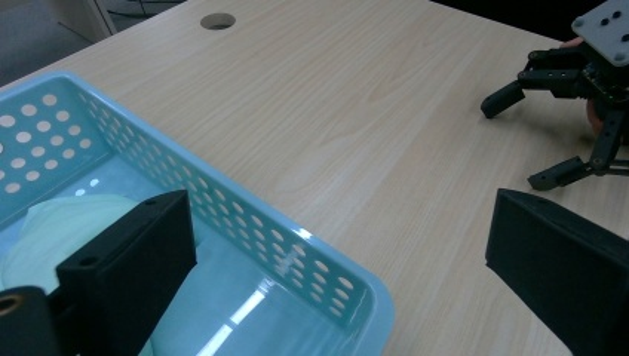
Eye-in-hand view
(1) farther from camera: the point at (570,146) or the point at (562,254)? Tell me briefly.
Solution: The point at (570,146), it's more distant.
(2) Estimate depth: the point at (430,331). In mm, please. Tell me briefly.
Solution: Looks like 216 mm.
(3) In the actual world, the point at (192,140) is how far from the point at (570,146)? In mm, please. Tell me briefly.
Solution: Around 380 mm.
(4) Can you measure the point at (279,76) to the point at (562,254)? In mm, please. Tell me briefly.
Solution: Estimated: 355 mm.
(5) Of the point at (392,122) and the point at (74,27), which lies nearer to the camera? Tell me briefly.
Solution: Closer: the point at (392,122)
(6) which one is more distant the point at (279,76) or the point at (192,140)
Tell me briefly.
Solution: Probably the point at (279,76).
